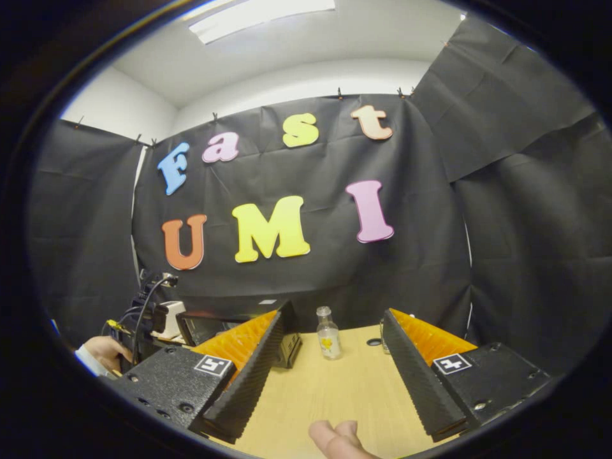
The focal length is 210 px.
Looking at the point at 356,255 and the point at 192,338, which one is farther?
the point at 356,255

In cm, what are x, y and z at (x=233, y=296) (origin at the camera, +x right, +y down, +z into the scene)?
(-35.2, 35.0, 87.7)

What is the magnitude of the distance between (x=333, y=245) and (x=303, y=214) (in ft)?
0.677

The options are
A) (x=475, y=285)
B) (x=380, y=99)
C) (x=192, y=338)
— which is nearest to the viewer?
(x=192, y=338)

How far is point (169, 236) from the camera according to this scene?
0.983 meters

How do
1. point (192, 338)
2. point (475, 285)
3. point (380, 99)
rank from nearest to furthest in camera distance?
1. point (192, 338)
2. point (475, 285)
3. point (380, 99)

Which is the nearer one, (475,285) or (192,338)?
(192,338)

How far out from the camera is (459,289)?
0.667 meters

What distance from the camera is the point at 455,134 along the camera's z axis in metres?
0.641

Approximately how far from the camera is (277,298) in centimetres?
84.3

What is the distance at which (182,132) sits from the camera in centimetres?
111.9

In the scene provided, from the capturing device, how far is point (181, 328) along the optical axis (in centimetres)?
46.6

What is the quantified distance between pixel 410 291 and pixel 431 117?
1018mm

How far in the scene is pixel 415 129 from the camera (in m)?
0.861

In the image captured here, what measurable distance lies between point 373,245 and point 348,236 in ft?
0.379

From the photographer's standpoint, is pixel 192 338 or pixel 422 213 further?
pixel 422 213

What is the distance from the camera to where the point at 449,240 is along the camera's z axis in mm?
714

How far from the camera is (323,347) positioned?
1.600 feet

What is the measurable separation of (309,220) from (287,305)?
426mm

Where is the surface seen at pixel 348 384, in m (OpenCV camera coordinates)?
(0.084, 0.410, 0.336)

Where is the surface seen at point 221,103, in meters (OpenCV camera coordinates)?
(-0.937, -1.489, 1.619)

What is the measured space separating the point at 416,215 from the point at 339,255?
39.4 centimetres

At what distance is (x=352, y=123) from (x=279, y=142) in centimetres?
41.0
